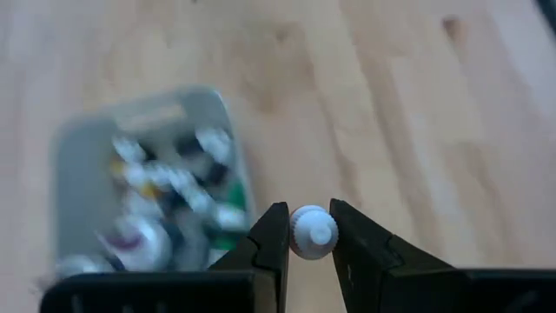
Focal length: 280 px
What distance is the white cap located at <313, 232> from the camera at? No need to be exact. Write numbers in words. Nine centimetres.
Distance to the spot at pixel <406, 26> exceeds distance to the tray located at <79, 175> by how much? No need to be exact. Write numbers in words. Seven centimetres.
Work out how far the white cap located at <313, 232> is from the tray located at <79, 175>. No need to be exact. Write numbers in words. Twenty-two centimetres.
